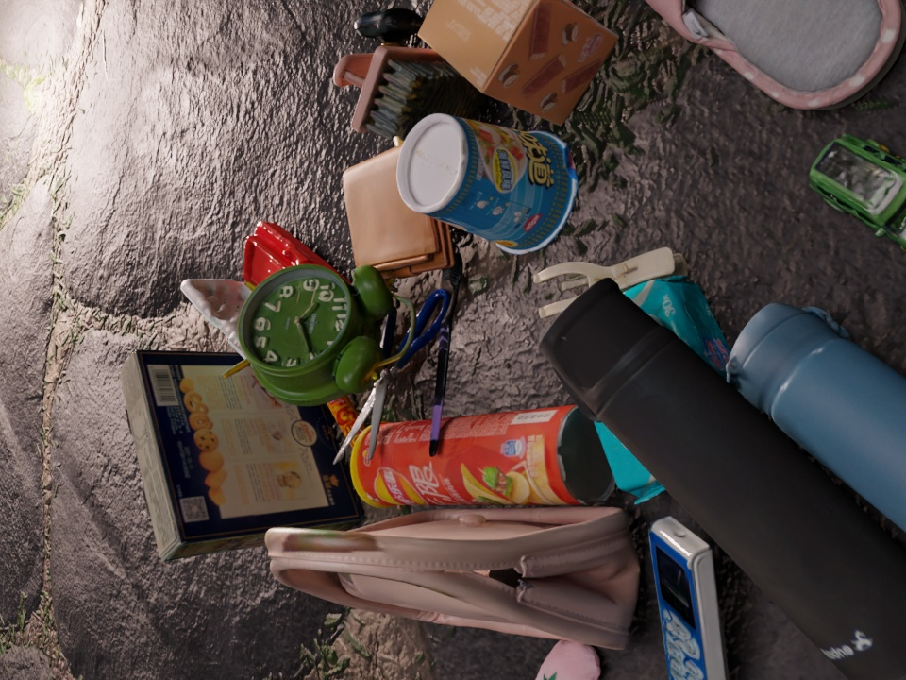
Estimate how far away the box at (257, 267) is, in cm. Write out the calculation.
Edge pixels: (207, 319), (299, 240)
Real size parallel to the image plane ≈ 11.7 cm
Size in the image = √((299 − 207)² + (319 − 240)²) = 121 px
Focal length ≈ 870 px
Distance from the camera = focal length × real size ÷ size in the image = 870 × 11.7 ÷ 121 = 84.1 cm
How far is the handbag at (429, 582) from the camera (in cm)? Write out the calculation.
Edge pixels: (268, 556), (639, 579)
Real size parallel to the image plane ≈ 24.0 cm
Size in the image = √((639 − 268)² + (579 − 556)²) = 372 px
Distance from the camera = focal length × real size ÷ size in the image = 870 × 24.0 ÷ 372 = 56.1 cm
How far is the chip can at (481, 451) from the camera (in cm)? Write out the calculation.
Edge pixels: (349, 459), (605, 454)
Real size parallel to the image plane ≈ 19.2 cm
Size in the image = √((605 − 349)² + (459 − 454)²) = 256 px
Distance from the camera = focal length × real size ÷ size in the image = 870 × 19.2 ÷ 256 = 65.2 cm
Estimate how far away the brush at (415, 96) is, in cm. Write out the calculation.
Edge pixels: (337, 86), (473, 86)
Real size parallel to the image plane ≈ 10.5 cm
Size in the image = 473 − 337 = 136 px
Distance from the camera = focal length × real size ÷ size in the image = 870 × 10.5 ÷ 136 = 67.2 cm
